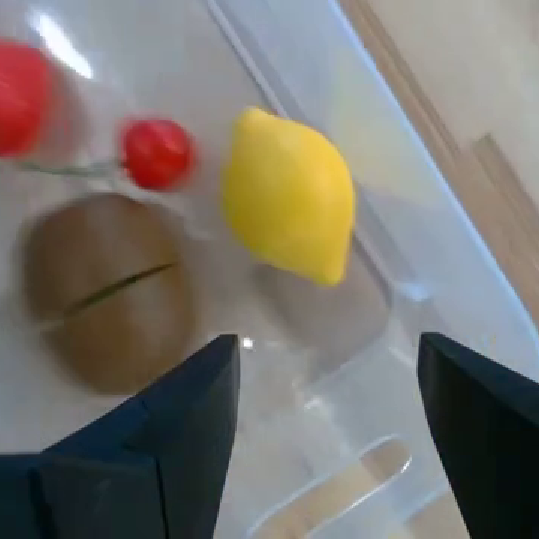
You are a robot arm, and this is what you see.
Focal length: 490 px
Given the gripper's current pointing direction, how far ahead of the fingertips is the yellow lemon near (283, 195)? About 2.0in, forward only.
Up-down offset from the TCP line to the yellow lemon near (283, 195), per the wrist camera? I'd say 1.0in up.
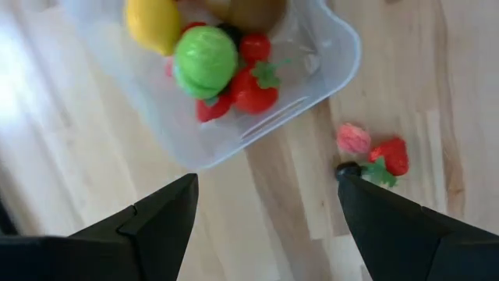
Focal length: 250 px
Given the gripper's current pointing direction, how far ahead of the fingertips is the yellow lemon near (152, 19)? About 4.4in, forward only.
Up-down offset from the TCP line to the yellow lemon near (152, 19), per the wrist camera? I'd say 3.1in up.
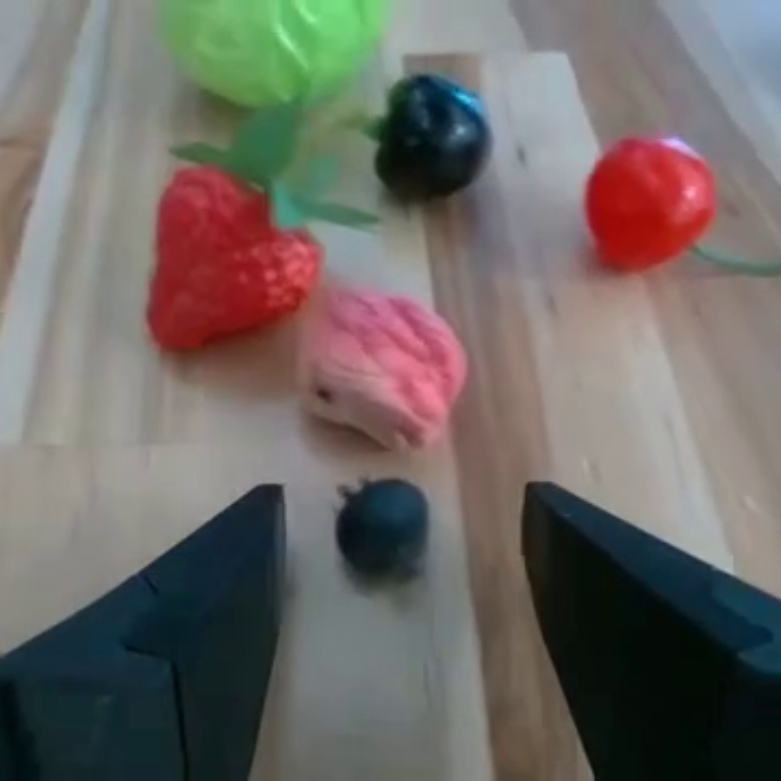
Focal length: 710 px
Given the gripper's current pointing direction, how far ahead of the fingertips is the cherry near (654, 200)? About 1.6in, forward only.
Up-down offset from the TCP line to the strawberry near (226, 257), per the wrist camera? I'd say 1.4in up.
